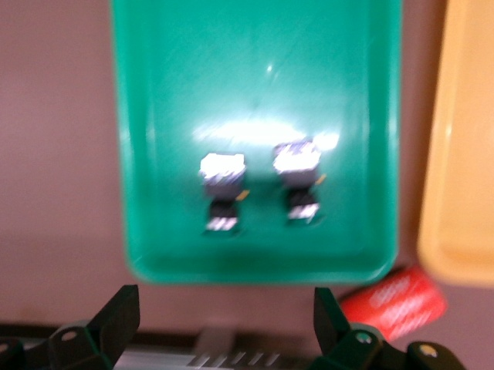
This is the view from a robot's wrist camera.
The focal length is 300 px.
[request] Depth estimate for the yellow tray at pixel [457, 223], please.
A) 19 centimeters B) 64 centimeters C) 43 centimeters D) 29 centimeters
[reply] D) 29 centimeters
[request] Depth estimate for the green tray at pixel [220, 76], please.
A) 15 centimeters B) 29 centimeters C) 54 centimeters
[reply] B) 29 centimeters
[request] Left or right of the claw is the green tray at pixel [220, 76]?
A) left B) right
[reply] A) left
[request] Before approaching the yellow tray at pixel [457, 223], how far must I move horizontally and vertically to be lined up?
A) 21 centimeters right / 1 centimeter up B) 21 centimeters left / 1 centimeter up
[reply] A) 21 centimeters right / 1 centimeter up
